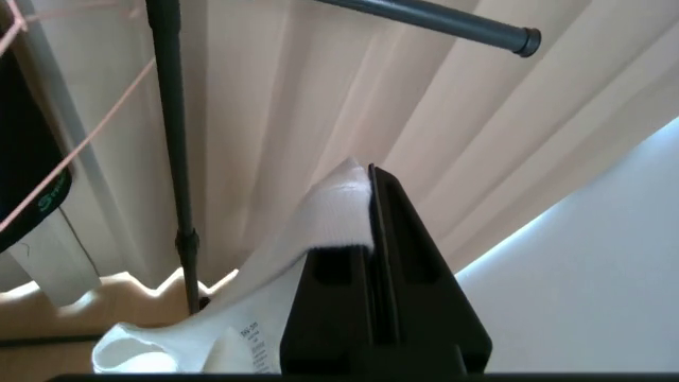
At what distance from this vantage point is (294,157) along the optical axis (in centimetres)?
77.2

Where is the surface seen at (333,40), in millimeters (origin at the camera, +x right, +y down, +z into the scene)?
(-11, -247, 569)

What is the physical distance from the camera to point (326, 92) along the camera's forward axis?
63.7 centimetres

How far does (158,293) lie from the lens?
1189 millimetres

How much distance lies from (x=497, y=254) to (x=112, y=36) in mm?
1247

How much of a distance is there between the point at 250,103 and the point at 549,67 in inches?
22.25

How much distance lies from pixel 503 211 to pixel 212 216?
2.805 feet

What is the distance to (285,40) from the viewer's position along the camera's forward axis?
1.978 ft

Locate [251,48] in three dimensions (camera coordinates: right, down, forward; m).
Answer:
(-0.146, -0.235, 0.567)

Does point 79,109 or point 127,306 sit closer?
point 79,109

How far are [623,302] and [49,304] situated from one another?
1.632 metres

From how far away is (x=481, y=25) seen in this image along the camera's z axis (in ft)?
0.950

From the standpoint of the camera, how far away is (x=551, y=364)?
99.6 cm

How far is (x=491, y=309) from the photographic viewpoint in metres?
1.236

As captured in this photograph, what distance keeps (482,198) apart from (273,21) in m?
0.745

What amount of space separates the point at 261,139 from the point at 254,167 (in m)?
0.092

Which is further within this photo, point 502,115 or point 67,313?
point 67,313

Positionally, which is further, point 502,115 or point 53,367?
point 53,367

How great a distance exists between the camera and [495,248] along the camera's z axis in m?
1.245

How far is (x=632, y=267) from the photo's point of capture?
838 mm

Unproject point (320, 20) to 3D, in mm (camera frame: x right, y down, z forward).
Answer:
(-31, -274, 555)

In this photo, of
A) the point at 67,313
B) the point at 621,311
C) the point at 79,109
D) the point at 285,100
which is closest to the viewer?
the point at 79,109

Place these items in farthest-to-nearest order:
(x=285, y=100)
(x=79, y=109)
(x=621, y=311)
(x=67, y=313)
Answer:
(x=67, y=313)
(x=621, y=311)
(x=285, y=100)
(x=79, y=109)
